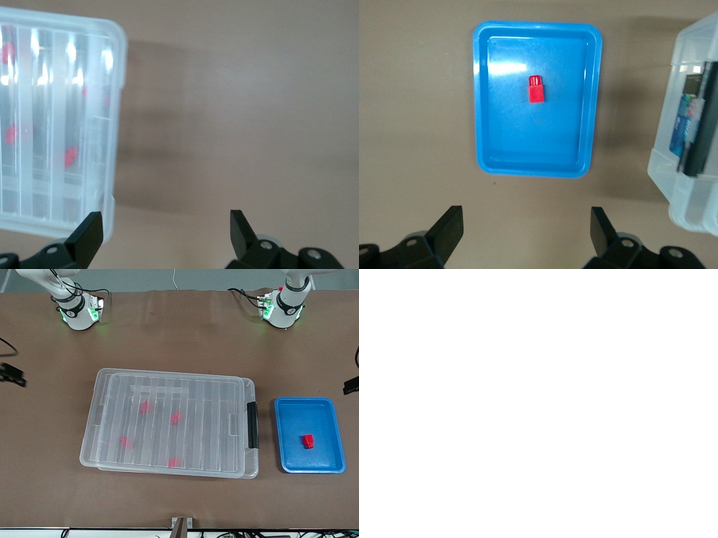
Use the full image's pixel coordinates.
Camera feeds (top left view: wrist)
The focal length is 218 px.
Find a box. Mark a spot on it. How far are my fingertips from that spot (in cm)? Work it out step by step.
Where the fingertips would meet: at (166, 214), depth ~ 16.4 cm
Box: at (115, 112), depth ~ 35.0 cm
Forward = object depth - fingertip depth = 35.0 - 16.4 = 18.6 cm
Right of the fingertips ~ -9.5 cm
Down from the fingertips ~ -9.7 cm
Straight-line distance = sqrt(forward**2 + right**2 + down**2) = sqrt(18.6**2 + (-9.5)**2 + (-9.7)**2) = 23.0 cm
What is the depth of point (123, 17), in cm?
49.7
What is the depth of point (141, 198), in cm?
56.7
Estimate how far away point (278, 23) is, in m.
0.479
